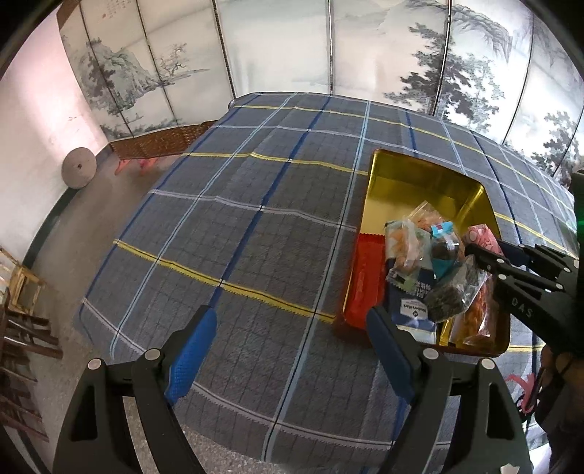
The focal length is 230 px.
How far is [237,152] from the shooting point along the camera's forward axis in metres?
0.36

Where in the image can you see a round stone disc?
(78, 171)

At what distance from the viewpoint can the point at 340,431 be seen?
137 millimetres

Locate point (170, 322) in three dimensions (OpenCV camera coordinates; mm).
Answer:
(-128, 79, 206)

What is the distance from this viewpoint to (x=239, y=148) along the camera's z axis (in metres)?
0.37

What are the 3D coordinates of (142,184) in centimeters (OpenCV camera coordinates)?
(-115.2, -49.2, 142.6)

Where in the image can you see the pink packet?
(480, 235)

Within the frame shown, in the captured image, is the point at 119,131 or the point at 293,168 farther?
the point at 119,131

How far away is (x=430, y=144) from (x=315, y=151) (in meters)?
0.25

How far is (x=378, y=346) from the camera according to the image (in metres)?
0.09

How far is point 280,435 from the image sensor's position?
13.8 cm

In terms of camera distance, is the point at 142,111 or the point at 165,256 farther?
the point at 142,111

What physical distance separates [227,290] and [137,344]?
12.7 centimetres

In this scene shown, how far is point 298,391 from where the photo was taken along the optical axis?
0.539 feet

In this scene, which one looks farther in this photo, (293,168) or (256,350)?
(293,168)

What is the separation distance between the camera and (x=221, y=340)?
19.3 centimetres

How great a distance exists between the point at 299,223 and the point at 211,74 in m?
1.12

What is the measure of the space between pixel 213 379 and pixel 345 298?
0.454 feet

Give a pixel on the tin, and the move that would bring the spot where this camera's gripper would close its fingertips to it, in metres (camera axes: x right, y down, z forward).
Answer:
(412,171), offset (0.169, -0.140, 0.136)

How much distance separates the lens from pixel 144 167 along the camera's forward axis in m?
1.55
